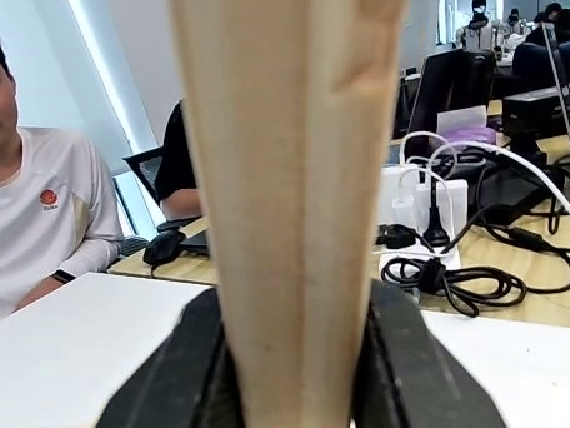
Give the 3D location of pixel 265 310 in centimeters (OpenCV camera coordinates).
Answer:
(-0.3, 1.6, 6.0)

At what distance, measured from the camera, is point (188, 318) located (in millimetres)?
71

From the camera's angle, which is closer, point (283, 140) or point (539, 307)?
point (283, 140)

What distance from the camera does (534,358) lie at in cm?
28.1

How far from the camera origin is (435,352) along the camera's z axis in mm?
61

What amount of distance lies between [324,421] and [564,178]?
69.7cm

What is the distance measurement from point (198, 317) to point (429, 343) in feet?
0.140

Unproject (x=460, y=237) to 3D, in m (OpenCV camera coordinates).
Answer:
(0.201, 0.027, 0.427)

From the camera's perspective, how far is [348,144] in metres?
0.051

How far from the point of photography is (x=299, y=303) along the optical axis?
5.9cm

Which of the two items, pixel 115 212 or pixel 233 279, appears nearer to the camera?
pixel 233 279

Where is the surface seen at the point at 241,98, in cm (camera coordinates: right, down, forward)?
(-0.5, -1.4, 4.9)

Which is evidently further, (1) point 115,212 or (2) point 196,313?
(1) point 115,212

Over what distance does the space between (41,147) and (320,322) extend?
1.036 meters

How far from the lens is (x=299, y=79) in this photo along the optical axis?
48 mm

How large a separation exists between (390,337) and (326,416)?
2.1 centimetres

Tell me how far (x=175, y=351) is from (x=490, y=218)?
54.7 centimetres

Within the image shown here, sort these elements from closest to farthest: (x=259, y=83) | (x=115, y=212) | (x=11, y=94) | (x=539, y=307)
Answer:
(x=259, y=83) < (x=539, y=307) < (x=11, y=94) < (x=115, y=212)

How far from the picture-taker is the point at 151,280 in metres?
0.585

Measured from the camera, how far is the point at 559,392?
0.248 m

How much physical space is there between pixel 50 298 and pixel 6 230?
345 millimetres

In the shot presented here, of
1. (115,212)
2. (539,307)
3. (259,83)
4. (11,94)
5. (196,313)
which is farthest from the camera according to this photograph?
(115,212)

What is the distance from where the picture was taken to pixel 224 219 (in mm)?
56
